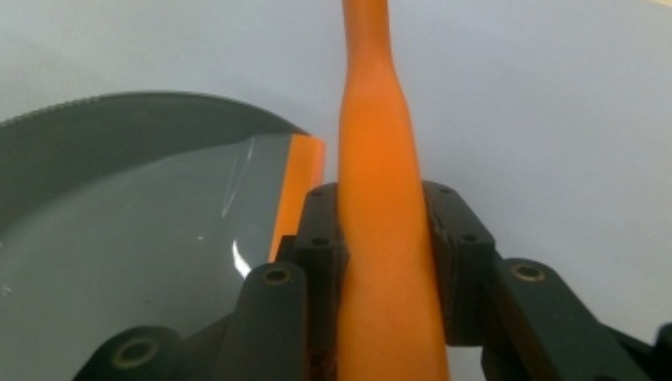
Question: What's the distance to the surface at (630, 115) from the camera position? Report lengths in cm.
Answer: 20.3 cm

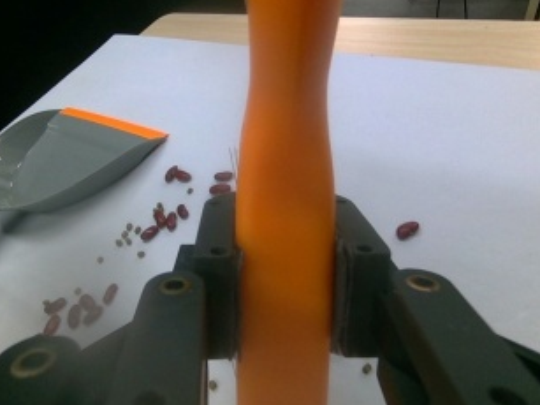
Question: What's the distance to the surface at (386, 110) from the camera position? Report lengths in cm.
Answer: 31.1 cm

